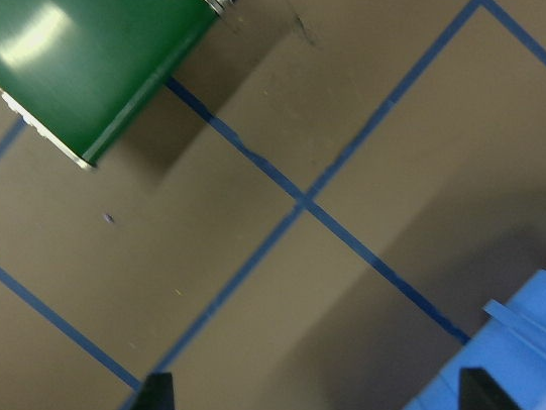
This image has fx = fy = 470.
Looking at point (462, 249) and the blue bin at pixel (518, 369), the camera sits closer to the blue bin at pixel (518, 369).
The distance from the blue bin at pixel (518, 369) to point (378, 65) is 276 mm.
The depth of point (86, 141) is 359 mm.
